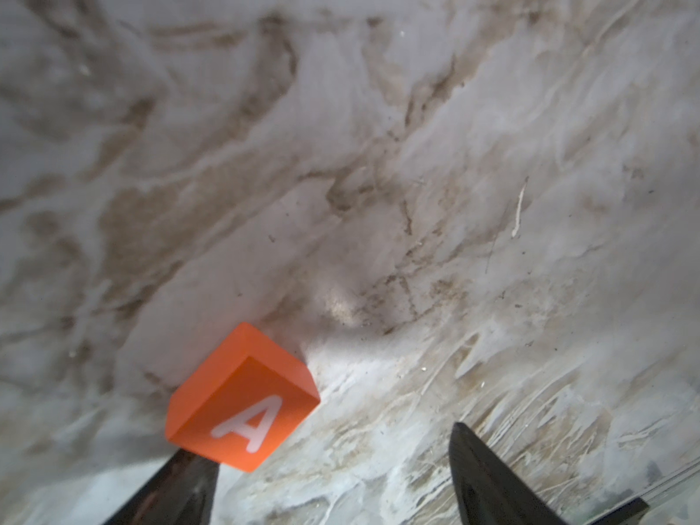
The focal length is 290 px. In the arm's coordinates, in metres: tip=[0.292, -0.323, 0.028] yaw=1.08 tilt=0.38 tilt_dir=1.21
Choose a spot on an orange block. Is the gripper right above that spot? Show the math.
Orange block: at (249, 394)
Spot straight below the gripper: (320, 405)
Gap right in the image ~ -0.024 m
Gap up in the image ~ 0.027 m
Image right, in the arm's axes = (cos(yaw), sin(yaw)) = (cos(1.08), sin(1.08)) = (0.471, 0.882)
Image up, in the arm's axes = (-sin(yaw), cos(yaw)) = (-0.882, 0.471)
Move = gap right * image right + gap up * image up = -0.024 * (0.471, 0.882) + 0.027 * (-0.882, 0.471) = (-0.035, -0.008) m
Goal = tip + move = (0.292, -0.323) + (-0.035, -0.008) = (0.257, -0.331) m
Distance to move = sqrt((-0.035)**2 + (-0.008)**2) = 0.036 m
Lined up (within 0.02 m)? 0.036 >= 0.02, so no
